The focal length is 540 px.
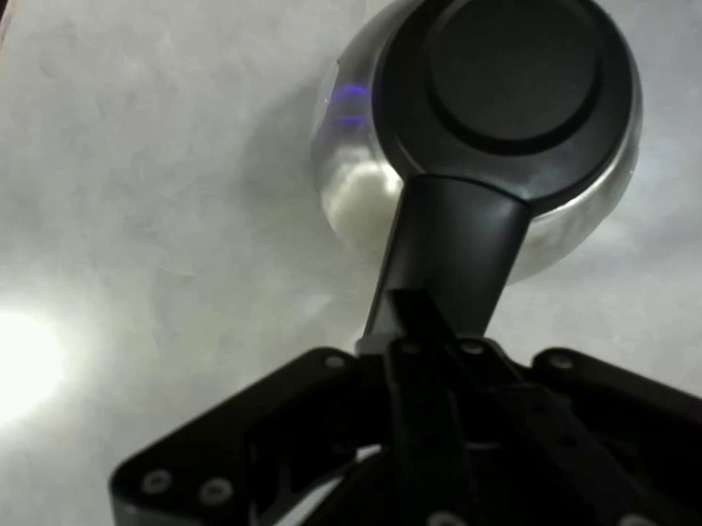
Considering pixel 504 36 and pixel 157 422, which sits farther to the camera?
pixel 157 422

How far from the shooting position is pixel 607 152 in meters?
0.18

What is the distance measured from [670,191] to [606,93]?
0.847 ft

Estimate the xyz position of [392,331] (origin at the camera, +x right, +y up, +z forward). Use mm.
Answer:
(11, -19, 151)

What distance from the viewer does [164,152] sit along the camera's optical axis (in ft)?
1.34

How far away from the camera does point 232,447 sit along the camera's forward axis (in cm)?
9.1

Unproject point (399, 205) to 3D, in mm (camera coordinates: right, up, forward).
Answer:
(17, 20, 190)

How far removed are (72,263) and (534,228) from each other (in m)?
0.37

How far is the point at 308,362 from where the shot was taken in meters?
0.12

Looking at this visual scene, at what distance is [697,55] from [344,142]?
309 millimetres

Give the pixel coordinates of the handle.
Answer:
(458, 241)

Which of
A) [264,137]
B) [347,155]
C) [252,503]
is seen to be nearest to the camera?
[252,503]

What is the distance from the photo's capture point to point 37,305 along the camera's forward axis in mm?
425

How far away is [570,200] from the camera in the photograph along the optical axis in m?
0.18

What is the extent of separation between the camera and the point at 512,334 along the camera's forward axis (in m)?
0.41

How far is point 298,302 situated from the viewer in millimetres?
413

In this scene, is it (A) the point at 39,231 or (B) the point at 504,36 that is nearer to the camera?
(B) the point at 504,36

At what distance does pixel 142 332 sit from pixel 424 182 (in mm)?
320
